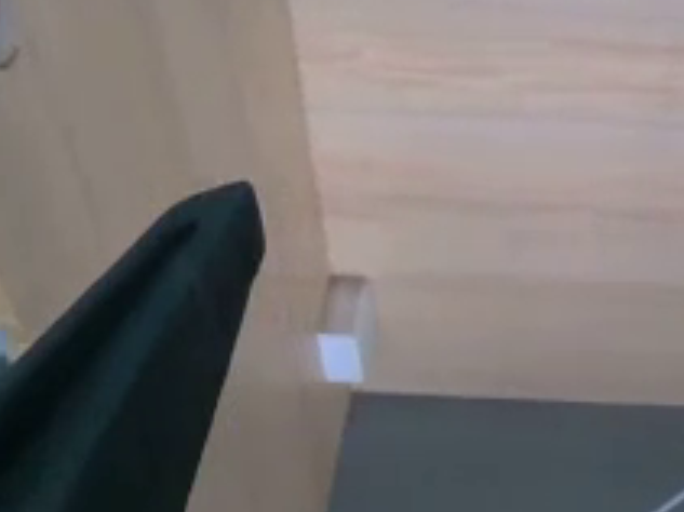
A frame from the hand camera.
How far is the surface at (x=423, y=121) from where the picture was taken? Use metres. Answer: 1.016 m
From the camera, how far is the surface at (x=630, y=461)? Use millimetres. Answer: 1212 mm
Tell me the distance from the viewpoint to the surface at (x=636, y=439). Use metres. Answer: 1.229 m
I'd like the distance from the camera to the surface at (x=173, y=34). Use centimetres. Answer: 70.1 cm
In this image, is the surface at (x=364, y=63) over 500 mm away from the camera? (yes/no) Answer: yes
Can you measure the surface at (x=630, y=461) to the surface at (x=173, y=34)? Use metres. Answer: 0.761 m
